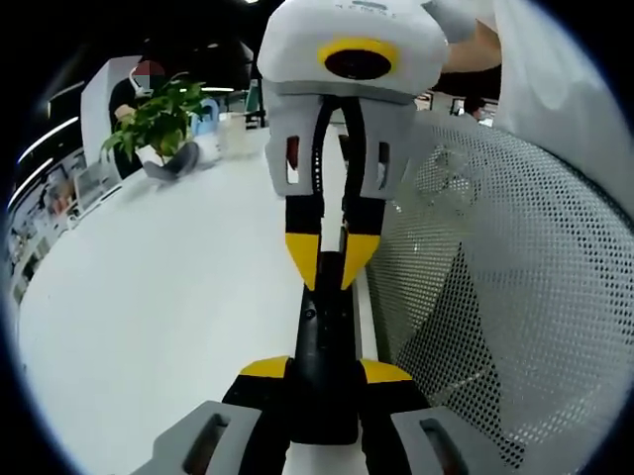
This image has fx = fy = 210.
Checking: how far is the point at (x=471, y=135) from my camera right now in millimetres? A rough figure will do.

About 141 millimetres from the camera.

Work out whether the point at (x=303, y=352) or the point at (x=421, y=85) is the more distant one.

the point at (x=303, y=352)

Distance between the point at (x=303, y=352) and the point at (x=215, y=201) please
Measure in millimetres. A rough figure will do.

~304 millimetres

